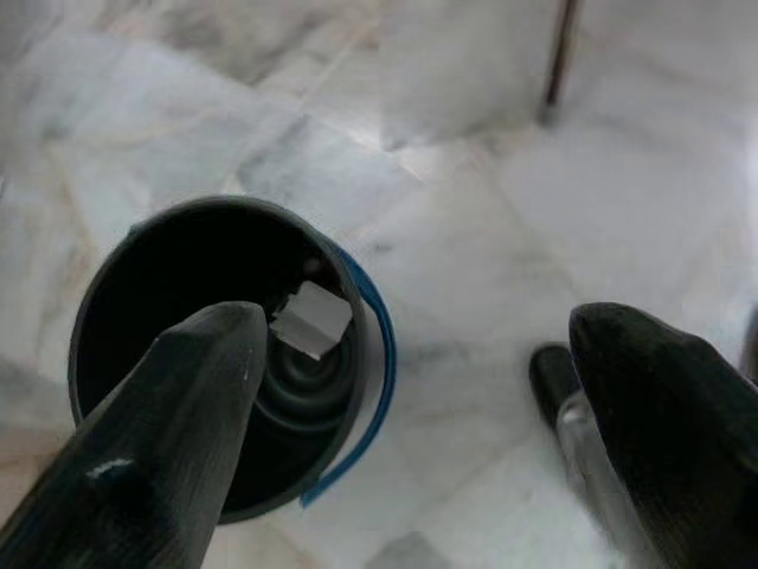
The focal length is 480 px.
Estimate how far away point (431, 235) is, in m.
0.710
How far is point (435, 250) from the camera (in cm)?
70.5
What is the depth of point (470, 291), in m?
0.687
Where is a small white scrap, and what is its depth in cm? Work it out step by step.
Position in the image: (313, 319)
Edges: (296, 349), (327, 292)
Apparent span = √((327 - 296)² + (349 - 292)²) = 65 px
Physical span ≈ 9.4 cm
Depth = focal length × physical span / apparent span = 480 × 9.4 / 65 = 69.4 cm
